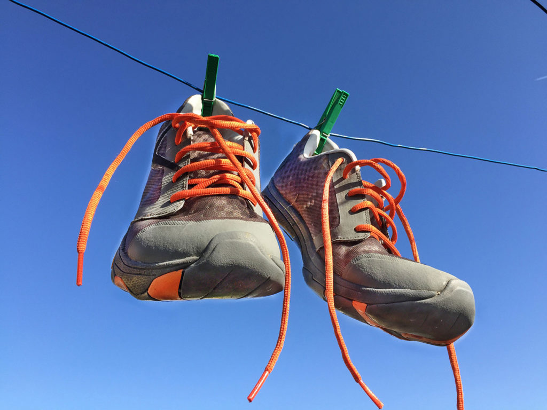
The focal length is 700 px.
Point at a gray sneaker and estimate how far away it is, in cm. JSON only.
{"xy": [364, 250], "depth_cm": 57.6}
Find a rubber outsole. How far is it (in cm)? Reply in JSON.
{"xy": [380, 302], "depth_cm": 52.6}
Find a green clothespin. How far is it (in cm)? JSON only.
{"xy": [330, 117], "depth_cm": 64.5}
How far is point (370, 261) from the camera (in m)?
0.557
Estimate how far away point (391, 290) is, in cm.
52.7
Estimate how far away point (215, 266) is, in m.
0.445
